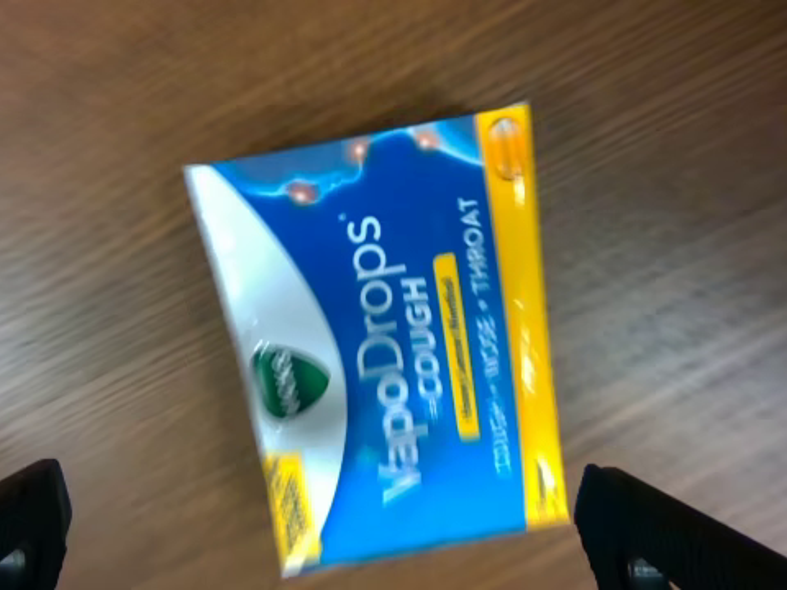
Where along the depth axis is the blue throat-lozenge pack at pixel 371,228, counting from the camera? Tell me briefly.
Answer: Looks like 5.0 in.
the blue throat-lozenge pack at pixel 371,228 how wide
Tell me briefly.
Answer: Around 3.0 in, I'd say.
